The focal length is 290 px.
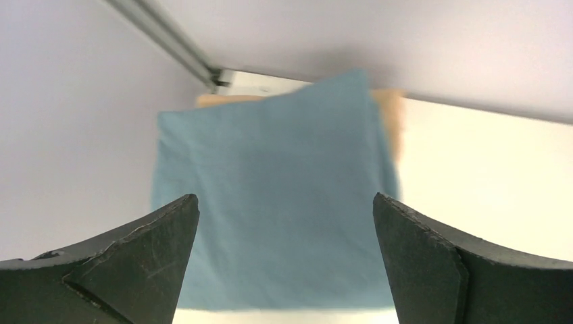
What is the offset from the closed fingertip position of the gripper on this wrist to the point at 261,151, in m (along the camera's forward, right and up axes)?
(0.156, -0.025, 0.031)

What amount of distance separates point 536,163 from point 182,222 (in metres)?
0.39

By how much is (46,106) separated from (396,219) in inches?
14.05

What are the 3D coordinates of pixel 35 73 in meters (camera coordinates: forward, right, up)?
(0.291, -0.249, 0.089)

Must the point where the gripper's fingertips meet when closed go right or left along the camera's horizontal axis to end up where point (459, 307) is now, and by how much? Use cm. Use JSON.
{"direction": "right", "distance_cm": 4.6}

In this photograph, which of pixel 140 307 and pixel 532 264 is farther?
pixel 140 307

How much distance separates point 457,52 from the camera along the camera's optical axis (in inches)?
10.99

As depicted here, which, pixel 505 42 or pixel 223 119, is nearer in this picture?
pixel 505 42

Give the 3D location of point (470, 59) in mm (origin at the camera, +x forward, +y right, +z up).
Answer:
(283, 179, 101)

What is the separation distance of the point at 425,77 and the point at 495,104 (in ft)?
0.30

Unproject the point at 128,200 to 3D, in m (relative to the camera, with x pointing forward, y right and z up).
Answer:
(0.406, -0.219, -0.051)

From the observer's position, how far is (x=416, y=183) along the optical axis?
14.18 inches

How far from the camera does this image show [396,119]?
327mm

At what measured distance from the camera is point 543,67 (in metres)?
0.26

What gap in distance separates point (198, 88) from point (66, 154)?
0.655 ft

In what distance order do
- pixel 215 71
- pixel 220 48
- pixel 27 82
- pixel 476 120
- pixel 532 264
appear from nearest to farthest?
pixel 532 264 < pixel 27 82 < pixel 476 120 < pixel 220 48 < pixel 215 71

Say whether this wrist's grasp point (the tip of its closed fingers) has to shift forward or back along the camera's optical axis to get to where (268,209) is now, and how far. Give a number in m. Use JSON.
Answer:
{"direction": "forward", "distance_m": 0.139}

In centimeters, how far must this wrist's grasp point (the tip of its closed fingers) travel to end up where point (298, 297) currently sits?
14.9

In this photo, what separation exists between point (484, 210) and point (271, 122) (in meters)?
0.26

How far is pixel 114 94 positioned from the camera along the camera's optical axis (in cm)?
35.9

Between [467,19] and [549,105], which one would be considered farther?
[549,105]

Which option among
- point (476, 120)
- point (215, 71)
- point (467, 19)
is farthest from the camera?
point (215, 71)

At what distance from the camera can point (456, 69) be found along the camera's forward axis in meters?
0.30

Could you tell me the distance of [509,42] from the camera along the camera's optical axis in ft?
0.81

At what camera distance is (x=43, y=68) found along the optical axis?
295 millimetres

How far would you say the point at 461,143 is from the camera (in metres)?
0.36

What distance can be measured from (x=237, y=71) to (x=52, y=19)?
22.7 cm
